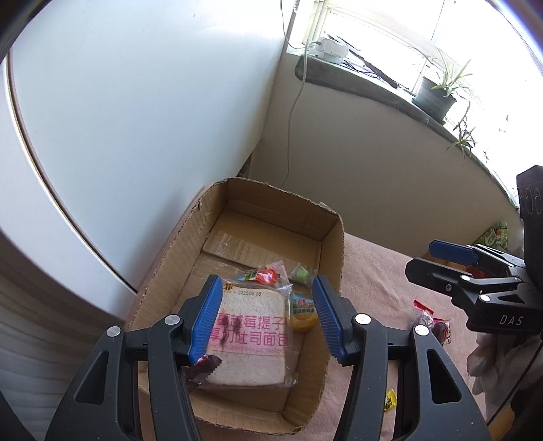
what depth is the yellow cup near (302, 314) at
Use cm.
21.7 centimetres
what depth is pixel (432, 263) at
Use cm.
10.9 centimetres
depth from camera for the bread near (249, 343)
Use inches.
6.7 inches
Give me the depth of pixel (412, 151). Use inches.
20.8 inches
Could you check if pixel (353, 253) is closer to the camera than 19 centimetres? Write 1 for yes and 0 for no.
0
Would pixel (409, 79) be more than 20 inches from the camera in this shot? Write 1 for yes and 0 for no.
1
